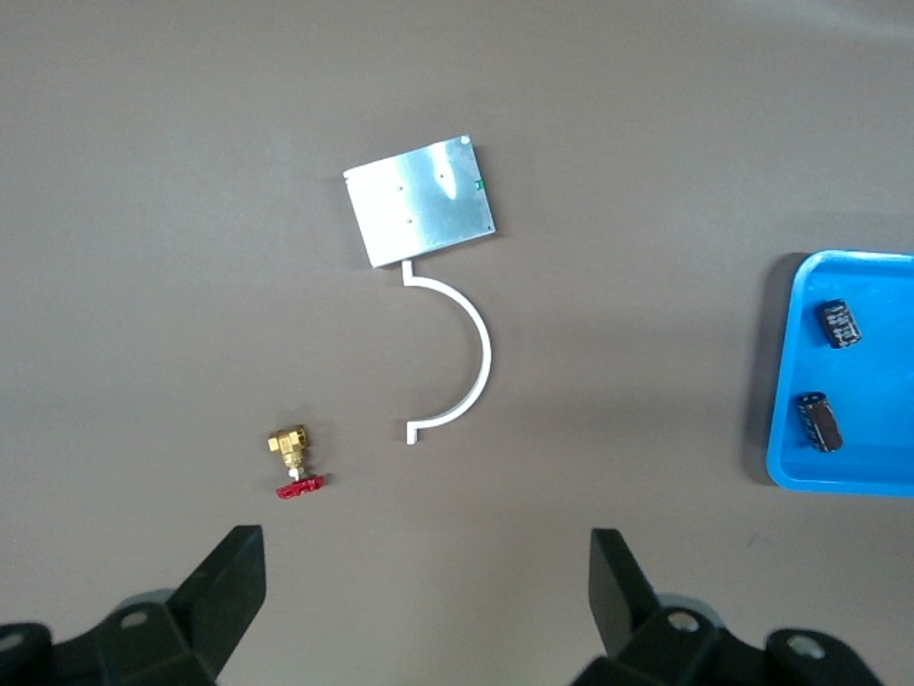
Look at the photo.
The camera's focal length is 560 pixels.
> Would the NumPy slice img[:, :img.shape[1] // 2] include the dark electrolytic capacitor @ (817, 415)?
No
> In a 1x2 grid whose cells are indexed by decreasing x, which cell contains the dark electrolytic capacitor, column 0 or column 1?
Column 0
